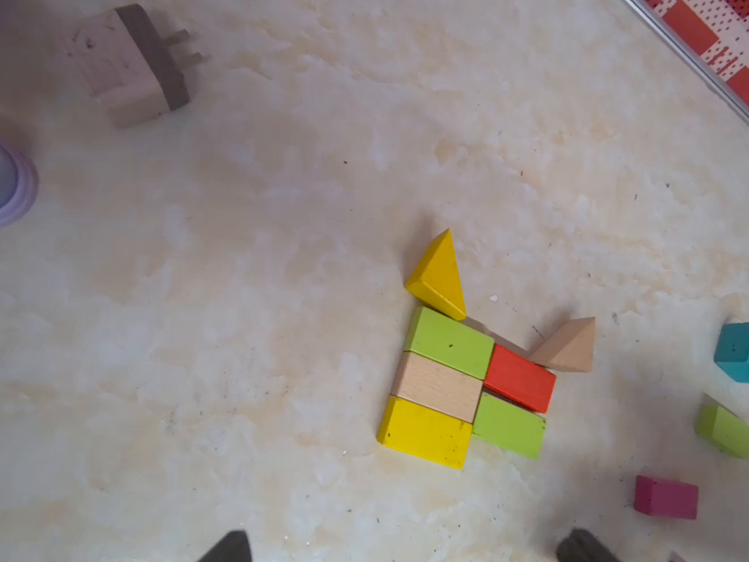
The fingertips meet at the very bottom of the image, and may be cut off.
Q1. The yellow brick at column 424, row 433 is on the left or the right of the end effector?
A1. Right

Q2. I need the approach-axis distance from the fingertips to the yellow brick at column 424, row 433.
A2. 13.7 cm

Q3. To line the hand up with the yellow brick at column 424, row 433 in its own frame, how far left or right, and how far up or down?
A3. Right by 1.2 cm / down by 8.0 cm

